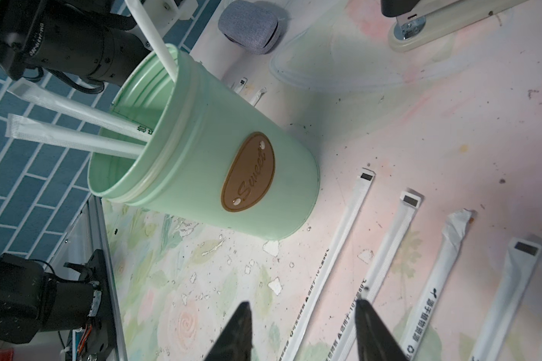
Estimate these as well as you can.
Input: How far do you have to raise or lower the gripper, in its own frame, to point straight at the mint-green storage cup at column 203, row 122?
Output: 4.1 centimeters up
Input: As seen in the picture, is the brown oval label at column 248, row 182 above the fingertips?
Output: yes
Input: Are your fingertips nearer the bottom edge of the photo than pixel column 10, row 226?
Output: yes
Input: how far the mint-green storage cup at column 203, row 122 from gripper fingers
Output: 11.0 centimeters
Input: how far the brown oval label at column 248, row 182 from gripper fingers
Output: 10.5 centimeters
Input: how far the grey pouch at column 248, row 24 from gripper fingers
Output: 39.3 centimeters
